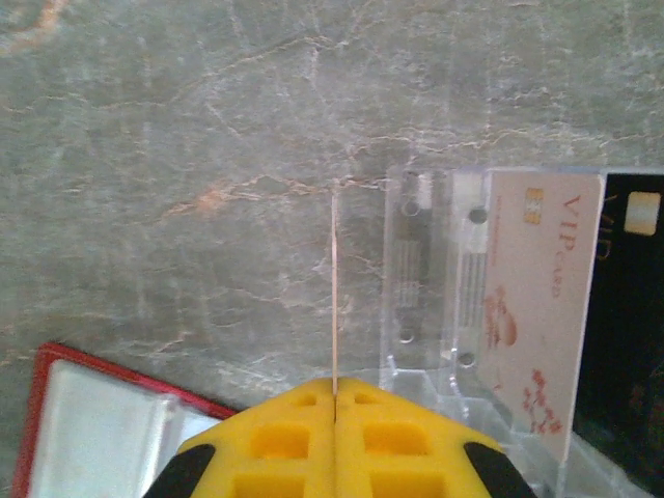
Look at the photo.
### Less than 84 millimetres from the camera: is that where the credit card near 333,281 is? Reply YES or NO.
NO

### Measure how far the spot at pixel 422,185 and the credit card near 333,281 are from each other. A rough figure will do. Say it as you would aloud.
sixty millimetres

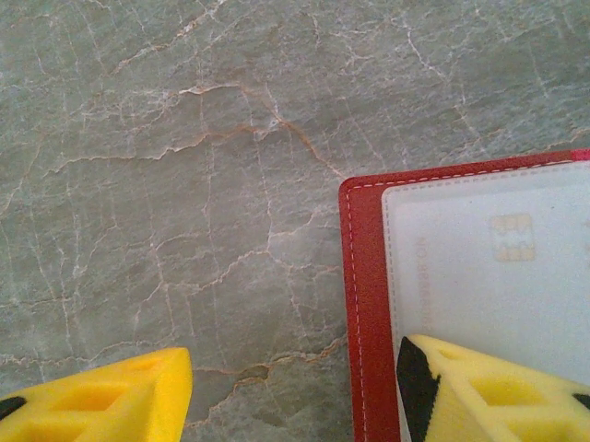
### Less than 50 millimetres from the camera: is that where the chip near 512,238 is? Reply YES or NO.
NO

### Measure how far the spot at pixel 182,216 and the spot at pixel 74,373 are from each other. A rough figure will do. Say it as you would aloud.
seventy-three millimetres

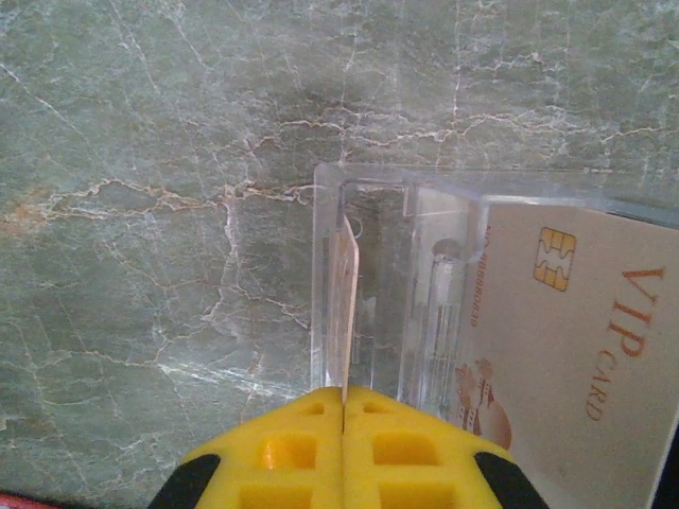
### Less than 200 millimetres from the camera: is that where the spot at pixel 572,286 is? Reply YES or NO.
YES

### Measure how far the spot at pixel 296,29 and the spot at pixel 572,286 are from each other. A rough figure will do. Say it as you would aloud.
ninety-four millimetres

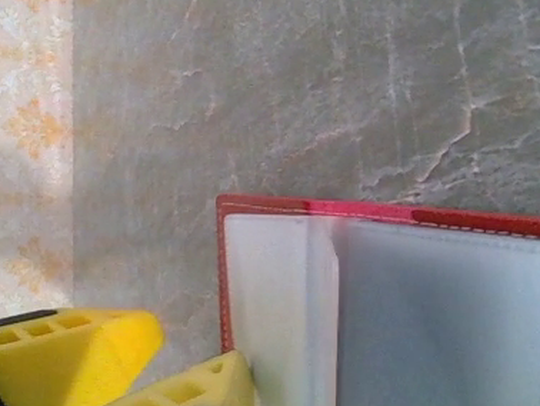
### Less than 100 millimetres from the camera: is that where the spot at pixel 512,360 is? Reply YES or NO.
YES

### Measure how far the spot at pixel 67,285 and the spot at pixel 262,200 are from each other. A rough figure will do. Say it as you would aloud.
five hundred twelve millimetres

